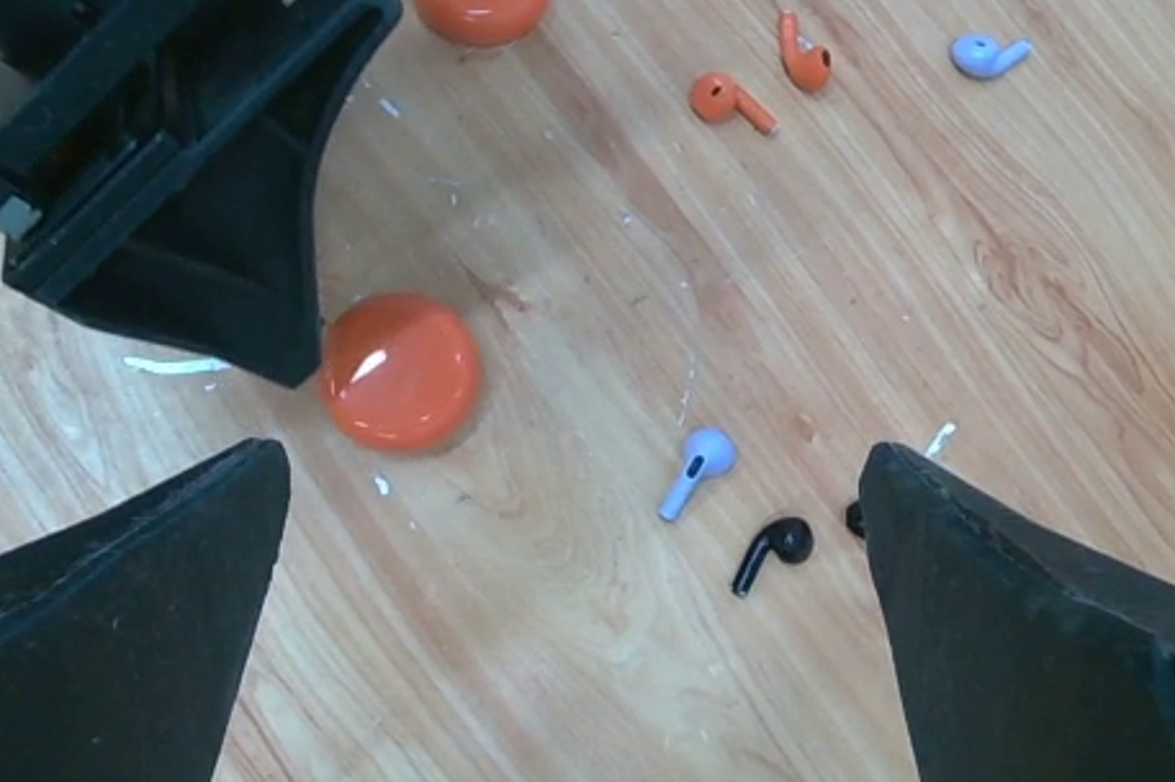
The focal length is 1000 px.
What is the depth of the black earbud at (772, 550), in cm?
32.9
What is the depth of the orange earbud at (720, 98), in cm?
35.9
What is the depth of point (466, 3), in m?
0.328
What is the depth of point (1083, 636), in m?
0.082
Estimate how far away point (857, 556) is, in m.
0.337
